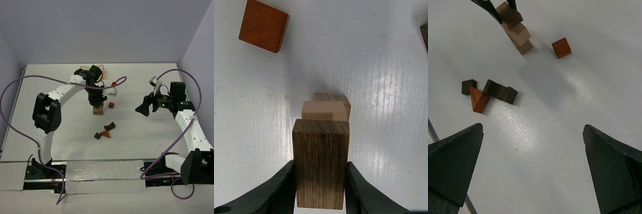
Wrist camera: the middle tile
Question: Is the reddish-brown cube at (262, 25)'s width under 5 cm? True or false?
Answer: true

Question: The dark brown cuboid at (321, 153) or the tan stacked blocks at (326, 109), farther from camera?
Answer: the tan stacked blocks

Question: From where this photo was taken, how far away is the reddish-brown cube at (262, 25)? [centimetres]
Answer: approx. 17.2 cm

